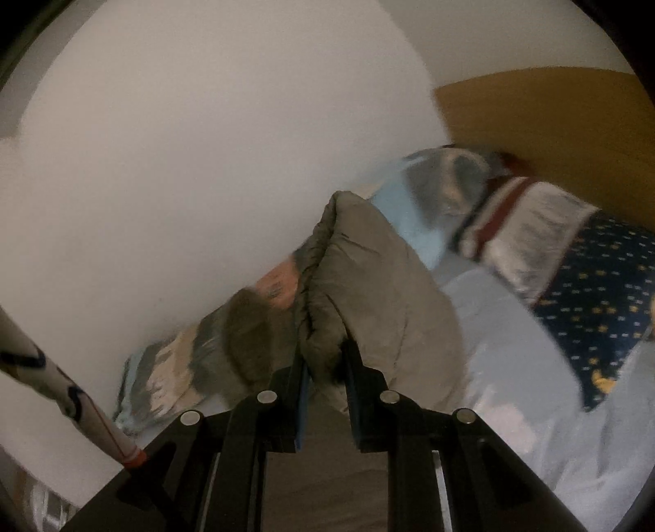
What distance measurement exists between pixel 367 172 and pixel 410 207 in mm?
453

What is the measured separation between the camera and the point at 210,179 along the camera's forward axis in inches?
33.42

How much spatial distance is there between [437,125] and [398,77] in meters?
0.269

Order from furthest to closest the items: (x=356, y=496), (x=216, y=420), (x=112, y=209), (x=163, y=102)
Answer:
(x=112, y=209)
(x=163, y=102)
(x=356, y=496)
(x=216, y=420)

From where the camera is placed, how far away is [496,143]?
599mm

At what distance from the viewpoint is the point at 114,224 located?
2.740 feet

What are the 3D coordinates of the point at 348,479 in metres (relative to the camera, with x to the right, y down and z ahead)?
(0.041, 0.325, 0.319)

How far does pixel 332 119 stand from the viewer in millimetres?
806

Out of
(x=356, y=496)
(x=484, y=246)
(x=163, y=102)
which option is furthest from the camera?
(x=163, y=102)

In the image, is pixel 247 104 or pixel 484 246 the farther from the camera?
pixel 247 104

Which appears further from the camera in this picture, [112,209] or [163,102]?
[112,209]

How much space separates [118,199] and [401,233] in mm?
1136

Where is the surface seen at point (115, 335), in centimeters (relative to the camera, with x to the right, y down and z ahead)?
(-112.8, 29.1, 98.8)

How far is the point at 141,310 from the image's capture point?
106.8 cm

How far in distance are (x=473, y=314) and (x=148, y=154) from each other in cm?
121.8

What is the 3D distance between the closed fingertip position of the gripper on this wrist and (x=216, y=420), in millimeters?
72

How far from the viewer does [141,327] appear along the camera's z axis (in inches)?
43.82

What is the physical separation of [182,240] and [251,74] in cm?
73.4

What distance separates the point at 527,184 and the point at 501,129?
229mm

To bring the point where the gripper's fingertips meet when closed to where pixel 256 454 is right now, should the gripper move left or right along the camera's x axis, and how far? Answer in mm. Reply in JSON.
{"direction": "left", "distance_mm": 19}

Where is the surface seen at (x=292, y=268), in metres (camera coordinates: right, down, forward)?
(-0.102, -0.044, 0.803)

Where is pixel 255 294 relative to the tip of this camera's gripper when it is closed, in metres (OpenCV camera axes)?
(-0.157, -0.007, 0.428)

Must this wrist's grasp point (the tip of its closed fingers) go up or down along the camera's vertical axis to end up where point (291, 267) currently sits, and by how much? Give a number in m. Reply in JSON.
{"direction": "up", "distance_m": 0.084}

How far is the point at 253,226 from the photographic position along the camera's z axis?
97.3 cm

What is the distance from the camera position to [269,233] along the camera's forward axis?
0.997m

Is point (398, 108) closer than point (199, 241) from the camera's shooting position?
Yes

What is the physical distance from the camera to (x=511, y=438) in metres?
0.253
